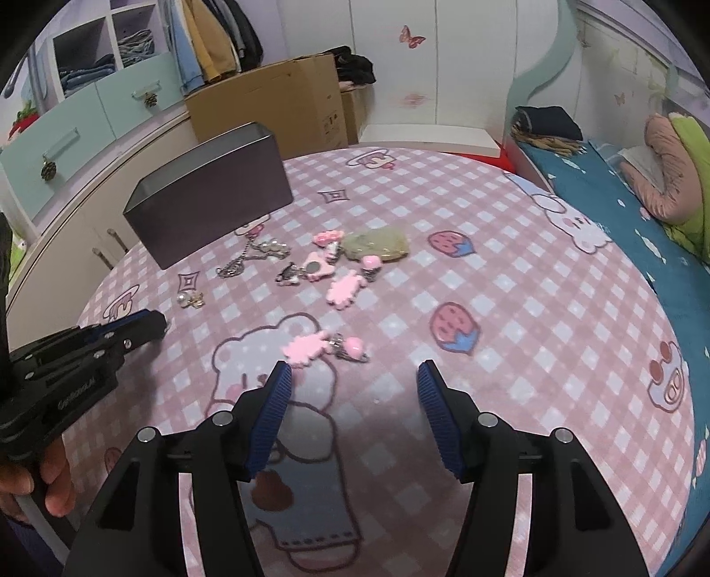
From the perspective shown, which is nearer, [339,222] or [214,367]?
[214,367]

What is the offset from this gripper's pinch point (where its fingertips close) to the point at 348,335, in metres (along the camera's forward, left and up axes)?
(0.017, 0.006, 0.016)

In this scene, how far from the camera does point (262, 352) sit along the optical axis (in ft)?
0.475

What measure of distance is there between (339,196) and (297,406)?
178mm

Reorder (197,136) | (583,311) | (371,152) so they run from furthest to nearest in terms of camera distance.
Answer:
(197,136) > (371,152) > (583,311)

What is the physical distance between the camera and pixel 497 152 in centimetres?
96.6

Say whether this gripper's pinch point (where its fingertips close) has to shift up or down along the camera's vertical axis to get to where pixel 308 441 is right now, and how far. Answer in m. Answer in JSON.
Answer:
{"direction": "down", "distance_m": 0.030}

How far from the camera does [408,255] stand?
176mm

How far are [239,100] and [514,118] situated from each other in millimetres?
1230

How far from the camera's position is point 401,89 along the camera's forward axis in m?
1.078

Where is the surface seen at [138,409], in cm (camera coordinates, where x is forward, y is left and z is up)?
(12.5, 14.2, -7.3)

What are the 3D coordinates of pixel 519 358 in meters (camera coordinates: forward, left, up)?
(0.122, -0.085, -0.032)

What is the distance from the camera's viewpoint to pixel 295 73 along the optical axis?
53.7 centimetres

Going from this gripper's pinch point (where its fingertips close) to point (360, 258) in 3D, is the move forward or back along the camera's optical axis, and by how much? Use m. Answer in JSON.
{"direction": "forward", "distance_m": 0.044}

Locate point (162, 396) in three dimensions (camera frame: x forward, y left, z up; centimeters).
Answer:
(13.1, 12.0, -6.1)

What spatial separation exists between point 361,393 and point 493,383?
6.5 centimetres

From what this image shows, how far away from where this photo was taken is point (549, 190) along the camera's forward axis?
0.751 metres

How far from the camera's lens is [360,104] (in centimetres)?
104.5

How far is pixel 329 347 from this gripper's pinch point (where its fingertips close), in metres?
0.021

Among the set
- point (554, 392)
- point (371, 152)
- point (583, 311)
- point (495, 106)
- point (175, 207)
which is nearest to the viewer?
point (554, 392)

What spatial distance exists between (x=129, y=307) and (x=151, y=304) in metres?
0.035

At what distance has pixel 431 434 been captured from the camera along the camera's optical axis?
0.355ft

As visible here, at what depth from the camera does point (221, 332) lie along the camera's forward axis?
0.156 meters

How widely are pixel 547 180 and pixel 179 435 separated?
1.149 m

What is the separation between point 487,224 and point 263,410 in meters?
0.191

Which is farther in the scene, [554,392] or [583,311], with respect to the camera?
[583,311]

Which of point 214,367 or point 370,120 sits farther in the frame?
point 370,120
